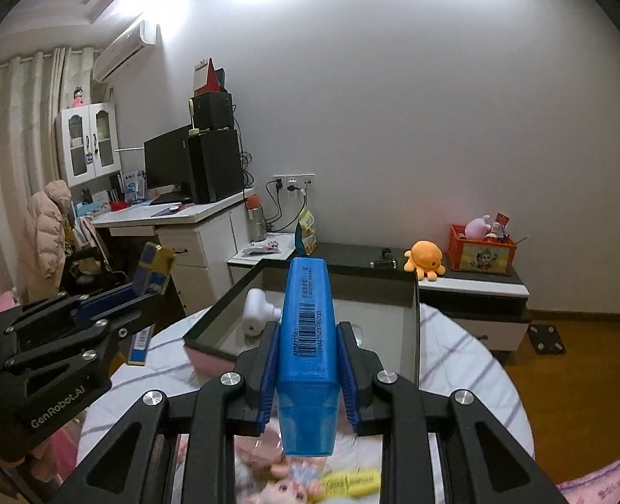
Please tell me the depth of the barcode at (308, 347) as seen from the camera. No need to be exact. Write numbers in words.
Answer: ninety-eight millimetres
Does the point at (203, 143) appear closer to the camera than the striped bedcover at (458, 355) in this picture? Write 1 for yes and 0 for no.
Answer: 0
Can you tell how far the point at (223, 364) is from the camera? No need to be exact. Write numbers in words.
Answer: two hundred seventy millimetres
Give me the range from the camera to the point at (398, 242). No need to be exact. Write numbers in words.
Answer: one thousand three hundred fifty-two millimetres
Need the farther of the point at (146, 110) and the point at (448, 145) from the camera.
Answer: the point at (146, 110)
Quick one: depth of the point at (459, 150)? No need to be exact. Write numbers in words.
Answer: one thousand fifty-four millimetres
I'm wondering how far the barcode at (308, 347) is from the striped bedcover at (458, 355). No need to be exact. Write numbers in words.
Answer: two hundred ninety-three millimetres
